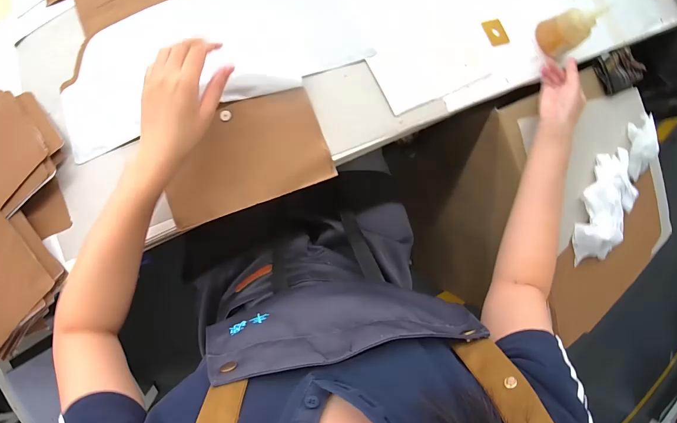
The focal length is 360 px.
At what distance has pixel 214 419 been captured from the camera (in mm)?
216

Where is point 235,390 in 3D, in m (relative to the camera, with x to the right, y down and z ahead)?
(-0.071, 0.134, 0.236)

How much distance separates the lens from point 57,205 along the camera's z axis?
362 millimetres

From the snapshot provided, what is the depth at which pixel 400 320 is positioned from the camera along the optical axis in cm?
29.8

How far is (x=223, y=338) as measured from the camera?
29.3 centimetres

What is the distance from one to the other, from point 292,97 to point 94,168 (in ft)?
0.881

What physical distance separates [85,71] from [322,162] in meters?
0.341

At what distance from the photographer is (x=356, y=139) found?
440mm

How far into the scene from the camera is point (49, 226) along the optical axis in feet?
1.184

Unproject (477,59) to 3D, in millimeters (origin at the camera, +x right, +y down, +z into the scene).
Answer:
(212, -216, 470)

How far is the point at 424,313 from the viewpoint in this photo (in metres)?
0.317

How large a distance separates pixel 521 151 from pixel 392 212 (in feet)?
0.810

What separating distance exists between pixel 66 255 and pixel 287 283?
11.94 inches

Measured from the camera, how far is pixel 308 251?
54.2cm

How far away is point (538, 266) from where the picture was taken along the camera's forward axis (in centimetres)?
40.7

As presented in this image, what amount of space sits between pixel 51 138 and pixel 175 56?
20.8cm

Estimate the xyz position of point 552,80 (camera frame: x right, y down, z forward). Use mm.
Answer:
(350, -199, 474)
